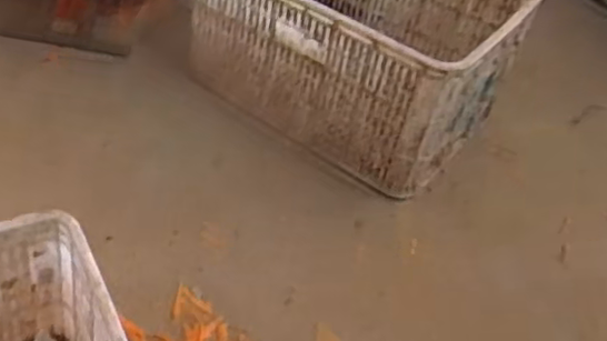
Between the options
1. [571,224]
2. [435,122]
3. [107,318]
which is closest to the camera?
[107,318]

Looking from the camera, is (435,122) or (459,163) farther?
(459,163)

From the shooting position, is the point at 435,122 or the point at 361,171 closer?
the point at 435,122

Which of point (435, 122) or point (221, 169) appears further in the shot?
point (221, 169)

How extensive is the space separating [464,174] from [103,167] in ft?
2.205

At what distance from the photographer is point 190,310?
3.631 ft

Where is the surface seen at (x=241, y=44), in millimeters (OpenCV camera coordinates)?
(-119, -242, 1347)

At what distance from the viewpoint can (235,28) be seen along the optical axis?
1.339 m

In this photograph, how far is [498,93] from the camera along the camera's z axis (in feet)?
4.756

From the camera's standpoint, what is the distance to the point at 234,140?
138.7 centimetres

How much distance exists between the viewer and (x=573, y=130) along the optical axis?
1.483 meters

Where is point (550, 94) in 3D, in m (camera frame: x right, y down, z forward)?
(0.483, -0.152, 1.495)

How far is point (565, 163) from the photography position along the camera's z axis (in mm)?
1435

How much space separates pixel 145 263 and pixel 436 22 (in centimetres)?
73.7

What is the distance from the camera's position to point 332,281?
1211mm

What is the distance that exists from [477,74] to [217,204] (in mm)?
498

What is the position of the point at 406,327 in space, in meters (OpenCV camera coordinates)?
(0.158, 0.247, 1.172)

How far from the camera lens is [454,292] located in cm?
122.6

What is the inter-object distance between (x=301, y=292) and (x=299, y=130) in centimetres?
33.9

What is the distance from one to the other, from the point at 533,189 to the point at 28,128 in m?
0.959

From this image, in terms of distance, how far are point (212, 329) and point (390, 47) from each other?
0.520 m

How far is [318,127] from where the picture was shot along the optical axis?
134.1 cm

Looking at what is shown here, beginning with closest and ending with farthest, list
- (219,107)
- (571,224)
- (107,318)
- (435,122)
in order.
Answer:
(107,318) < (435,122) < (571,224) < (219,107)
